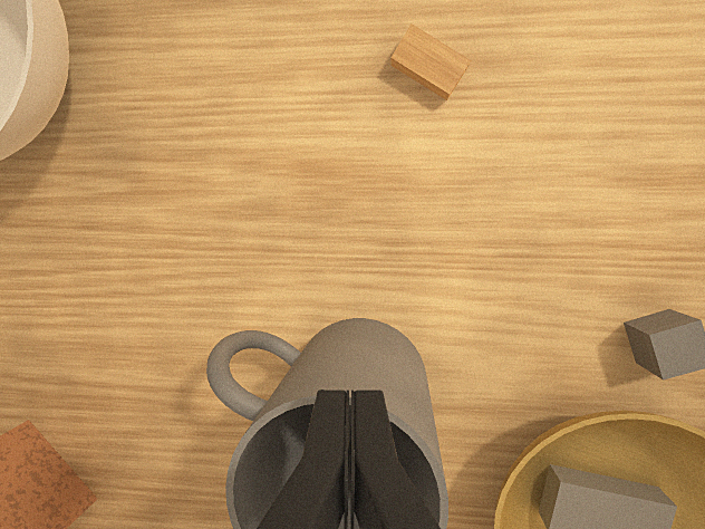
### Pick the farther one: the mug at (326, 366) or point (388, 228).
Of the mug at (326, 366) and point (388, 228), the more distant from the viewpoint is point (388, 228).

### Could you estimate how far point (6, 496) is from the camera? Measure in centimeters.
From the lens, point (6, 496) is about 25.7 centimeters away.

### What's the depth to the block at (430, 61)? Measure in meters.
The camera is separated from the block at (430, 61) by 0.230 meters.

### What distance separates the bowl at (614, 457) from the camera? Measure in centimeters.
The depth of the bowl at (614, 457) is 25.4 centimeters.

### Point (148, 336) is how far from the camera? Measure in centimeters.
The camera sees point (148, 336) at a depth of 28.2 centimeters.

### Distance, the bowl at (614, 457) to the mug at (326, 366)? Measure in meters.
Between the bowl at (614, 457) and the mug at (326, 366), the distance is 0.198 meters.

